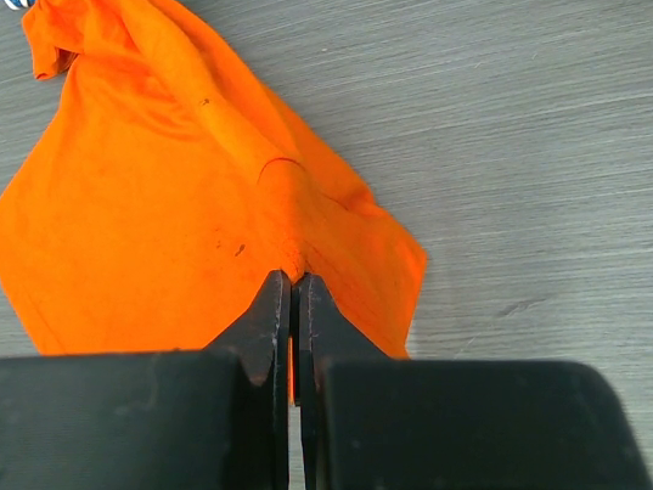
[request] Distance of the spot at (506, 41) from the lens? Answer in a sentence.
[reply] The range from the camera to the spot at (506, 41) is 13.9 inches.
[request] Checking: how far is the spot at (438, 336) from my camera right now? Answer in a sentence.
[reply] The depth of the spot at (438, 336) is 13.3 inches.
[request] What's the camera's distance to the spot at (371, 147)? Answer in a sentence.
[reply] The distance from the camera to the spot at (371, 147) is 14.6 inches.
[request] How far back from the lens is the spot at (246, 331)? Answer in a sentence.
[reply] The image puts the spot at (246, 331) at a depth of 3.8 inches.
[request] what is distance of the spot at (583, 371) to the camera
Answer in a sentence.
[reply] Measured from the camera, the spot at (583, 371) is 1.4 inches away.
[request] What is the depth value of the spot at (369, 80)? Answer in a sentence.
[reply] Seen from the camera, the spot at (369, 80) lies at a depth of 14.9 inches.
